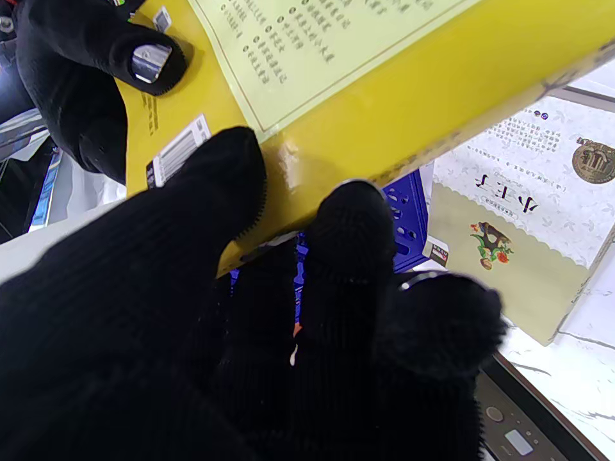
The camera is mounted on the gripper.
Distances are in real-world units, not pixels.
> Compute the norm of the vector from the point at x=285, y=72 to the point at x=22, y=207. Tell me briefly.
~224.0 in
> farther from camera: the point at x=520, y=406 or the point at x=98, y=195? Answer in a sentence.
The point at x=98, y=195 is the farther one.
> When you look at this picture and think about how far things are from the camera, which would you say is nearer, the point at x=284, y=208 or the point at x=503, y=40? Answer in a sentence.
That's the point at x=503, y=40.
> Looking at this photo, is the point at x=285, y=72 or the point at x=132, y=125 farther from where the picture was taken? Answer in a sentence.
The point at x=132, y=125 is the farther one.
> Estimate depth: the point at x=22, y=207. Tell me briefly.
Roughly 168.2 in.
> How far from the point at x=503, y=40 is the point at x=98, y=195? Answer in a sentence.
I get 107.3 in.
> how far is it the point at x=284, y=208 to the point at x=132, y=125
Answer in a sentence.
I get 3.3 in.
